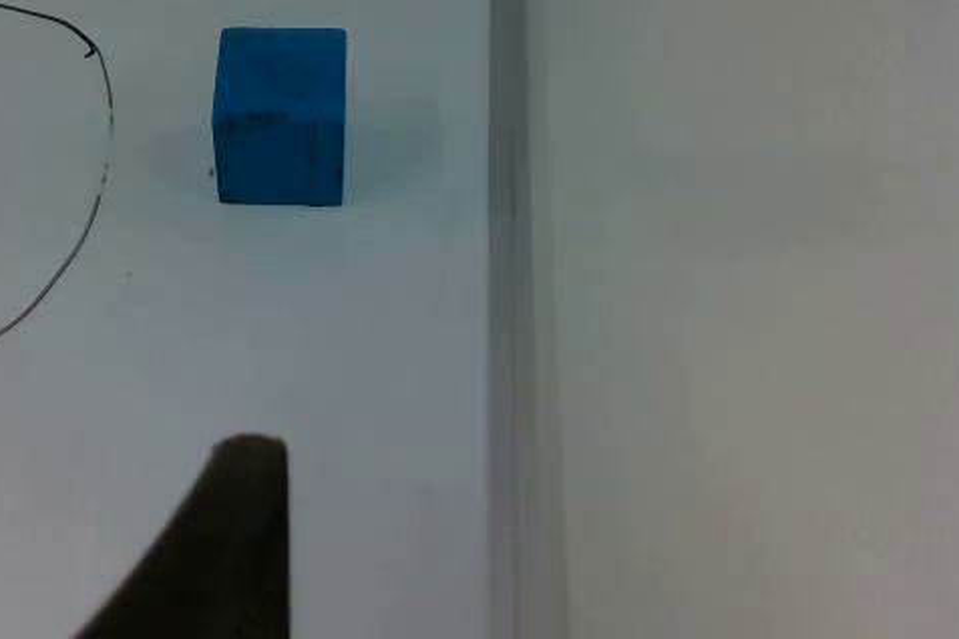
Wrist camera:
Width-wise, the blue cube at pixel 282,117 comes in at 48 mm.
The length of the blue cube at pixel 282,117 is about 67 mm.
